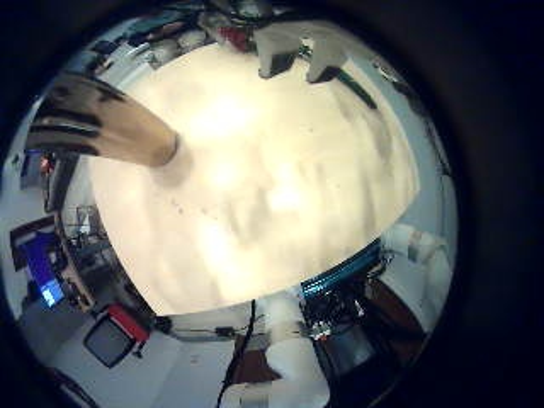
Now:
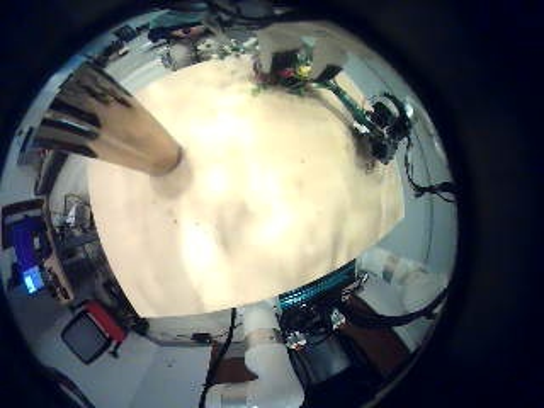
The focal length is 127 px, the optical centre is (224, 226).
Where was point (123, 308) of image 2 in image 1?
[144, 308]
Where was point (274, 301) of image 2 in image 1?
[297, 290]
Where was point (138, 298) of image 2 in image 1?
[154, 296]
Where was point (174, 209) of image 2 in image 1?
[178, 199]
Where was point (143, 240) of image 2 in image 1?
[152, 236]
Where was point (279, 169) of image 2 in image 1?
[287, 142]
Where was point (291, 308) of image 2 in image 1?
[314, 297]
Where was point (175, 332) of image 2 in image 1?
[199, 328]
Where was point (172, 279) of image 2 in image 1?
[186, 274]
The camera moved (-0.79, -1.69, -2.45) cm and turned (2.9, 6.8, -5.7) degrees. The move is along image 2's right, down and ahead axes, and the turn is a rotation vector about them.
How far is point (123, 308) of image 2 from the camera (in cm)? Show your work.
Match in image 1: (144, 308)
Lens distortion: too large to triangulate
Depth by eye ≈ 106.9 cm
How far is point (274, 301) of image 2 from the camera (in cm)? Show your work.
Match in image 1: (297, 290)
Lens distortion: too large to triangulate
Depth by eye ≈ 34.6 cm
